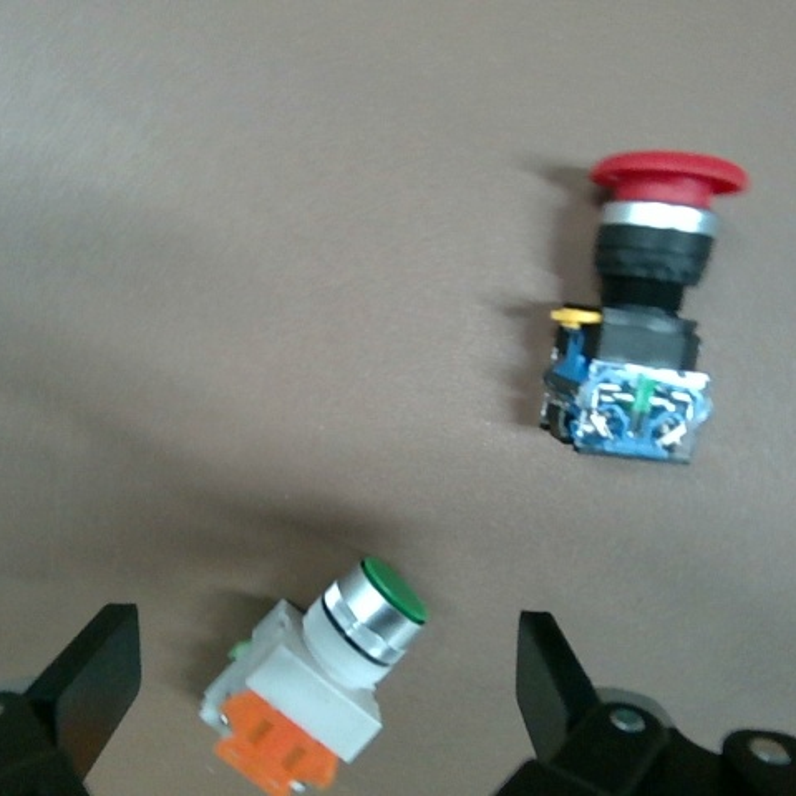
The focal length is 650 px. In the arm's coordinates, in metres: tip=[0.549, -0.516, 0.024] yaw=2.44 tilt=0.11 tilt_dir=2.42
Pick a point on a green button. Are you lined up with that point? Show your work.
Green button: at (382, 576)
Where the gripper would land: (329, 643)
Error right in the picture ≈ 0.015 m
Error up in the picture ≈ 0.014 m
Picture right, in the arm's axes = (cos(yaw), sin(yaw)) = (cos(2.44), sin(2.44)) = (-0.764, 0.645)
Picture up, in the arm's axes = (-sin(yaw), cos(yaw)) = (-0.645, -0.764)
Move = error right × picture right + error up × picture up = 0.015 × (-0.764, 0.645) + 0.014 × (-0.645, -0.764) = (-0.020, -0.001) m
New position = tip + move = (0.549, -0.516) + (-0.020, -0.001) = (0.529, -0.517) m
Distance to move = √((-0.020)² + (-0.001)²) = 0.02002 m
Lined up (within 0.02 m)? 0.02002 ≥ 0.02, so no
